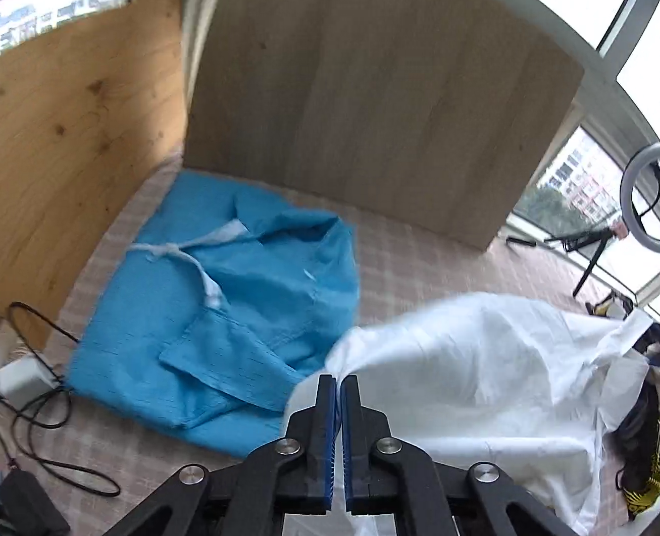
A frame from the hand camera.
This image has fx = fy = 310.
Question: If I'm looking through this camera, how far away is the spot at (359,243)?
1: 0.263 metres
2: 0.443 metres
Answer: 2: 0.443 metres

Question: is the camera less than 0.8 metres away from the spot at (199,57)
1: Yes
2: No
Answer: 1: Yes

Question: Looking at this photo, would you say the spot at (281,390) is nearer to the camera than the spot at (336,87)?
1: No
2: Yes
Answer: 2: Yes

